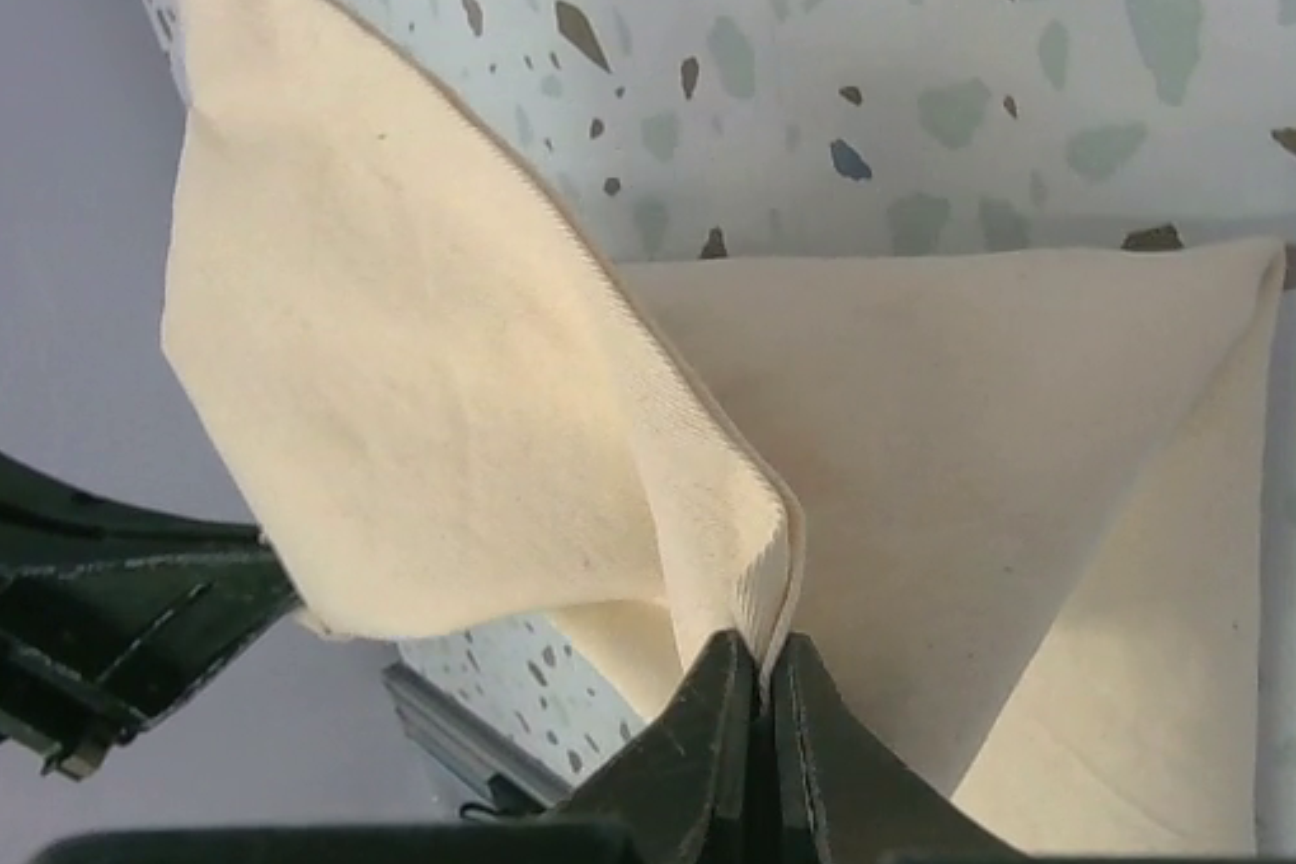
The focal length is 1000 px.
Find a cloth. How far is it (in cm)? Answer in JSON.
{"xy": [977, 473], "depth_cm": 18.0}
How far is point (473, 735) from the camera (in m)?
0.794
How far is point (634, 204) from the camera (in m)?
0.356
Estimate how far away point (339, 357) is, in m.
0.218
